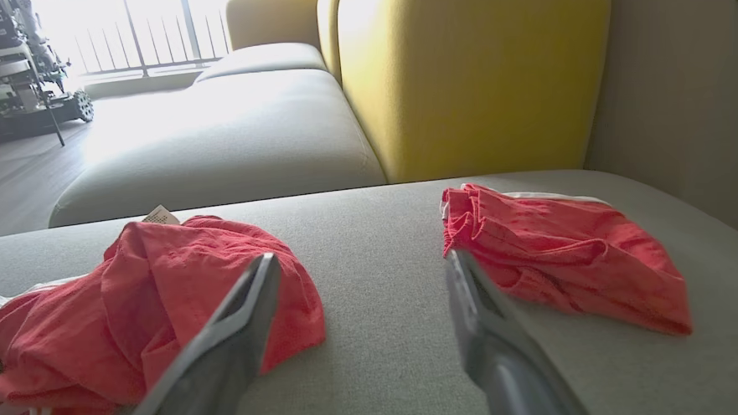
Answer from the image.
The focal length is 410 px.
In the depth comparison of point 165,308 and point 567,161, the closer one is point 165,308.
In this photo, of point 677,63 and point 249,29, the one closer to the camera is point 677,63.
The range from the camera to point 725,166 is 19.2 inches.
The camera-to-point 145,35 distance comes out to 126.2 inches.
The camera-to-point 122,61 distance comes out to 128.0 inches.
